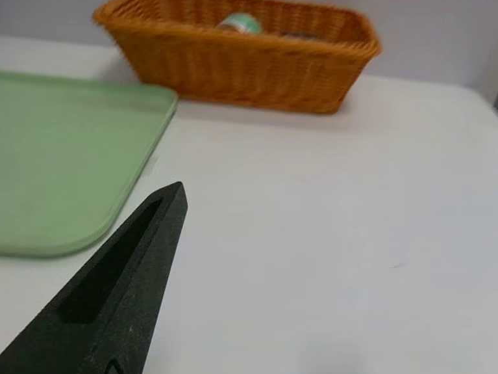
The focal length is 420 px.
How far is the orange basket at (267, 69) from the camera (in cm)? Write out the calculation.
Physical span ≈ 25.3 cm
Opposite edges: (110, 34), (365, 65)
Apparent span = √((365 − 110)² + (65 − 34)²) = 257 px
Depth = focal length × physical span / apparent span = 420 × 25.3 / 257 = 41.3 cm
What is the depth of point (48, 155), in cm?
34.2
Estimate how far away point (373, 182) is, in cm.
37.8
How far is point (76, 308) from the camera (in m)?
0.08
